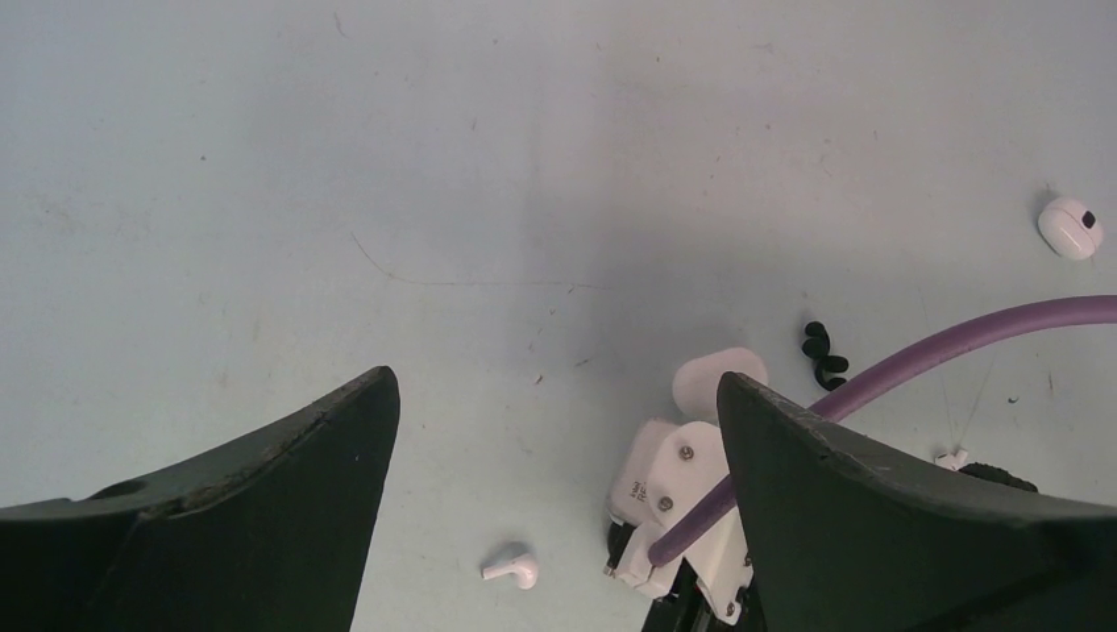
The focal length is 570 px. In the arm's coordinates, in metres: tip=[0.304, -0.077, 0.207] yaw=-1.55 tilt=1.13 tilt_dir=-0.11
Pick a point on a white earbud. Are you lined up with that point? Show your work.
White earbud: pixel (522, 566)
Where the gripper would land if lowered straight down: (472, 423)
Error right in the picture ≈ 0.028 m
Error up in the picture ≈ -0.080 m
Picture right, in the arm's axes = (cos(yaw), sin(yaw)) = (cos(-1.55), sin(-1.55)) = (0.021, -1.000)
Picture up, in the arm's axes = (-sin(yaw), cos(yaw)) = (1.000, 0.021)
Move = error right · picture right + error up · picture up = 0.028 · (0.021, -1.000) + (-0.080) · (1.000, 0.021) = (-0.079, -0.030) m
Goal = tip + move = (0.304, -0.077) + (-0.079, -0.030) = (0.225, -0.107) m
Distance to move = √((-0.079)² + (-0.030)²) = 0.085 m
Lined up (within 0.02 m)? 0.085 ≥ 0.02, so no
